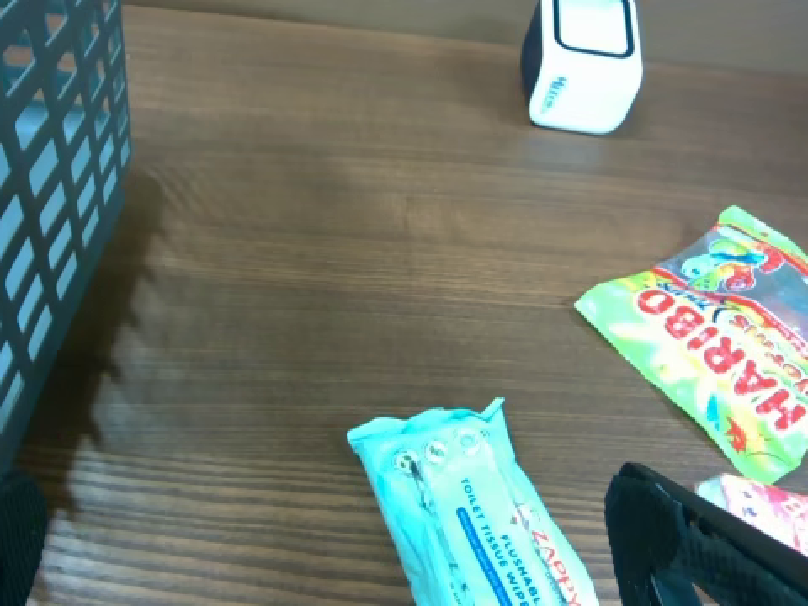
Please find the distance between the candy bag at (736, 325) and the gripper's fingertips. Give it in m.
Answer: It measures 0.350m.
